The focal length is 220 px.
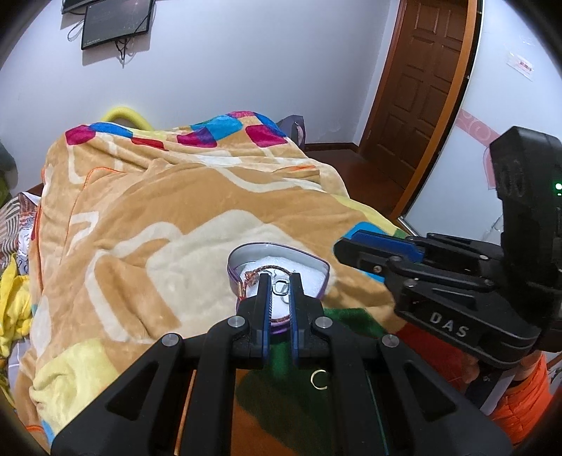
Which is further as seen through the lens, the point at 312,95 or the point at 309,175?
the point at 312,95

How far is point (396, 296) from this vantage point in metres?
0.092

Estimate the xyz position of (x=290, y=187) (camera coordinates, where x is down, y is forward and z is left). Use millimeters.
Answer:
(-66, 368, -16)

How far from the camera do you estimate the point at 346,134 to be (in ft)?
6.504

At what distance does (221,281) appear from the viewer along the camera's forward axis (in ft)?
0.718

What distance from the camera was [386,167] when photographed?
1.825 meters

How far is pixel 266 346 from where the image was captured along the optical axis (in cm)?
7.0

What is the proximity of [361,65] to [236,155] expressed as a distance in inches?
67.08

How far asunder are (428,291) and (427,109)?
1892 mm

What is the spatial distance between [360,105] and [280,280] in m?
2.152

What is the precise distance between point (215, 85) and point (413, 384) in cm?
146.0

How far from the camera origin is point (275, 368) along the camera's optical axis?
156 millimetres

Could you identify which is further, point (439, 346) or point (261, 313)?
point (439, 346)

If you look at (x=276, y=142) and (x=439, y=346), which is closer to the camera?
(x=439, y=346)

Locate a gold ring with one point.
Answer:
(319, 379)

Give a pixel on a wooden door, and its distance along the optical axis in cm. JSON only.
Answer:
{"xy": [422, 87], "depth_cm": 121.1}

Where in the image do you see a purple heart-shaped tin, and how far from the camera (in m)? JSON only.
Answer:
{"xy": [316, 266], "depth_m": 0.215}

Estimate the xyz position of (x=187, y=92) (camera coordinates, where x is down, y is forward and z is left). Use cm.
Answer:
(-80.0, 102.6, 56.2)

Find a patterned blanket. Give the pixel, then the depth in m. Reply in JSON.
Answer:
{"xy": [157, 217], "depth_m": 0.244}

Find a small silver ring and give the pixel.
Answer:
(279, 288)

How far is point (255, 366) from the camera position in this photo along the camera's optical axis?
2.68 inches

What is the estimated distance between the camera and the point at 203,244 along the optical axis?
0.806 ft
